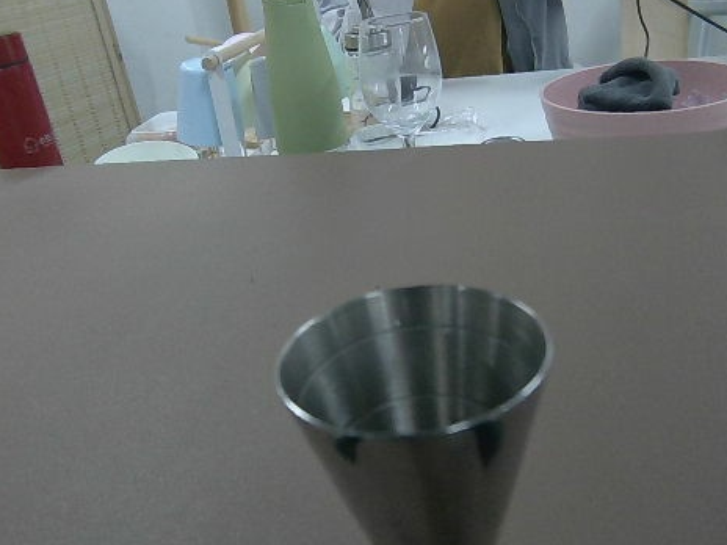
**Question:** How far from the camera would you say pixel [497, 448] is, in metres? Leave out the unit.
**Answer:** 0.116

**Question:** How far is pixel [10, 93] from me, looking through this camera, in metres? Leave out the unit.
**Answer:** 0.738

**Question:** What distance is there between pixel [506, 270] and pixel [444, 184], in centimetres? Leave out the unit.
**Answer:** 14.3

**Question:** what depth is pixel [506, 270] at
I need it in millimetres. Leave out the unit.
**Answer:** 392

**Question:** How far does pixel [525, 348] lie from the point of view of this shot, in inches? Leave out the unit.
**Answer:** 5.2

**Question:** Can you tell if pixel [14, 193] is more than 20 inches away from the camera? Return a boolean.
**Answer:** true

